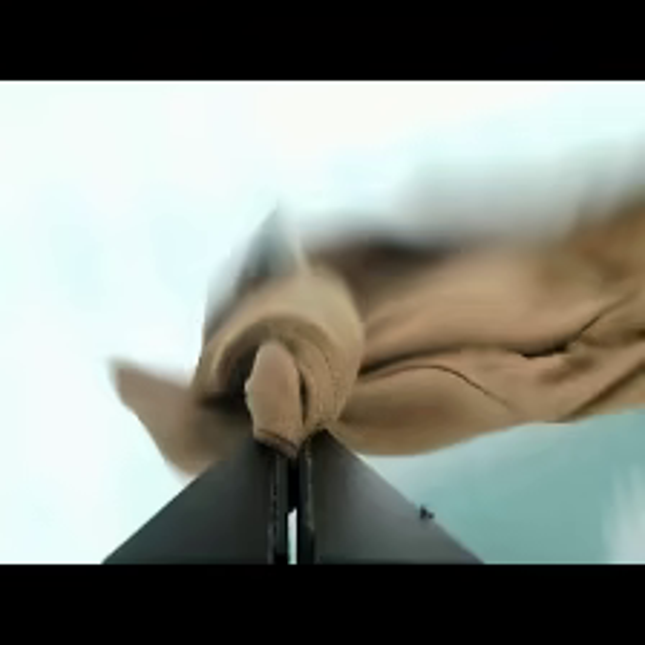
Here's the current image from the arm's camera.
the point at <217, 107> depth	58.4 centimetres
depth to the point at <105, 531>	49.8 centimetres
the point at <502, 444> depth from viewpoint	55.1 centimetres
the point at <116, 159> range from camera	56.0 centimetres
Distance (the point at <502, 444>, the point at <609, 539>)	11.0 centimetres
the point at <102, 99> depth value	56.4 centimetres
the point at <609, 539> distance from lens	54.4 centimetres
